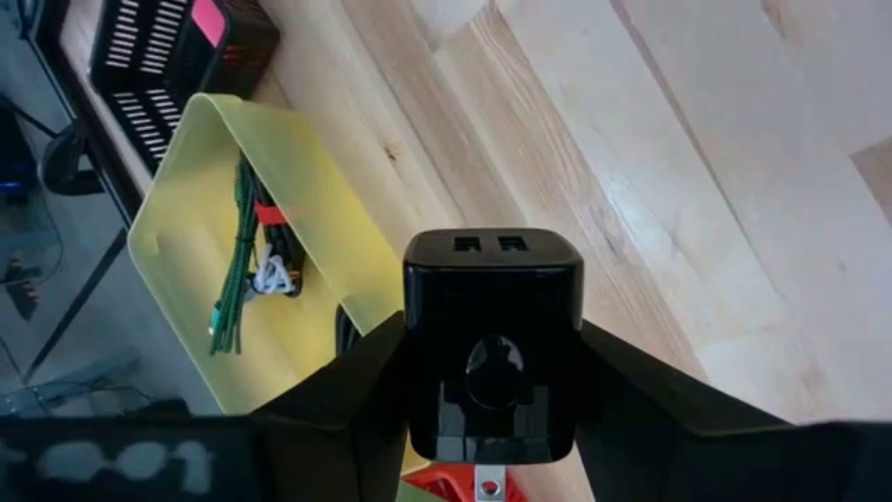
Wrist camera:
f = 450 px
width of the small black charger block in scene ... 2.9 cm
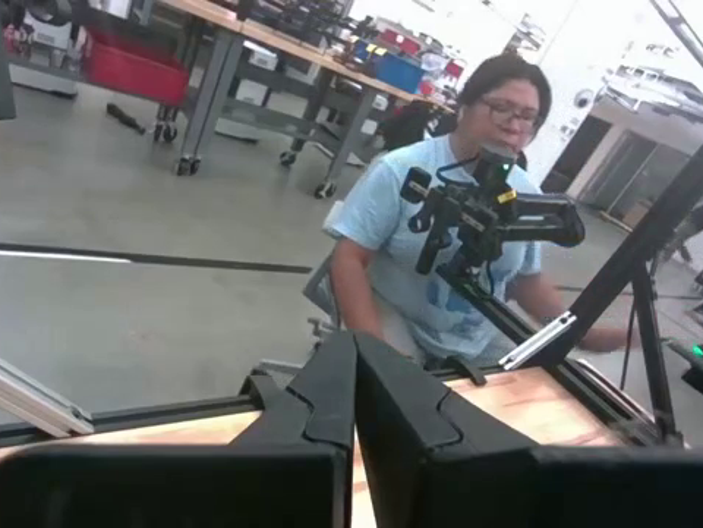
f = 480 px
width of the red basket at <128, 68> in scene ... 25.4 cm
